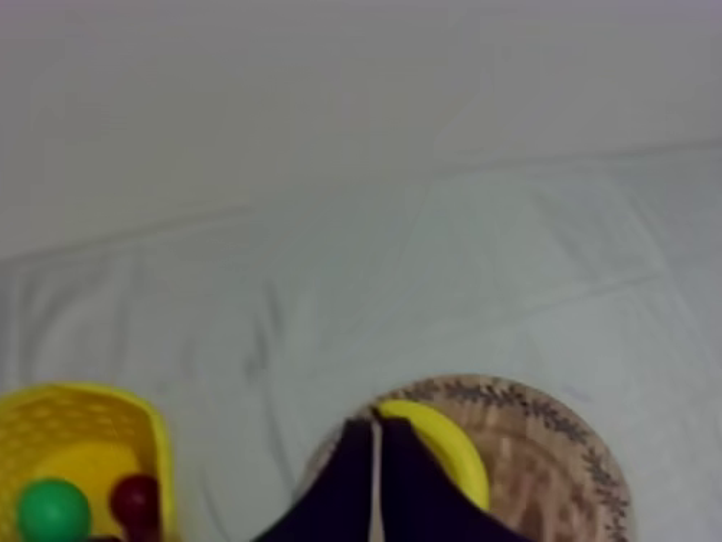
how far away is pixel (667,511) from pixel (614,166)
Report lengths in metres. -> about 0.48 metres
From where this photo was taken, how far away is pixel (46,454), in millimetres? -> about 436 millimetres
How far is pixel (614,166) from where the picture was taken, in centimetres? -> about 72 centimetres
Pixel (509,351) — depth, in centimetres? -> about 57 centimetres
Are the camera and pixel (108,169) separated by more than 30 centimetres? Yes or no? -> yes
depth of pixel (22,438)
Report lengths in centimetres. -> about 41 centimetres
